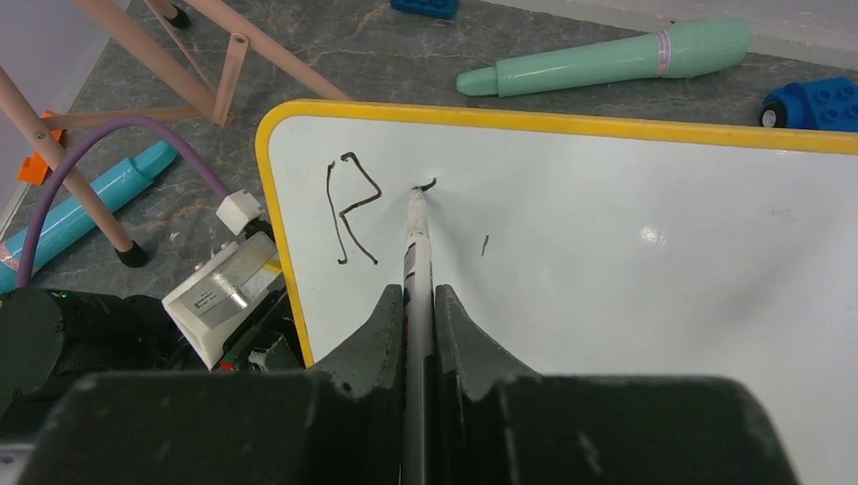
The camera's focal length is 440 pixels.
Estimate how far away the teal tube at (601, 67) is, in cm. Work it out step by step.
Actual size ≈ 23.0 cm
Edge pixels: (466, 94), (748, 38)
Size in the image = √((748 − 466)² + (94 − 38)²) = 288 px
Depth = focal length × actual size / size in the image = 440 × 23.0 / 288 = 35.1 cm
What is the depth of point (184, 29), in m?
0.48
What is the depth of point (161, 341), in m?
0.27
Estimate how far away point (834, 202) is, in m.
0.14
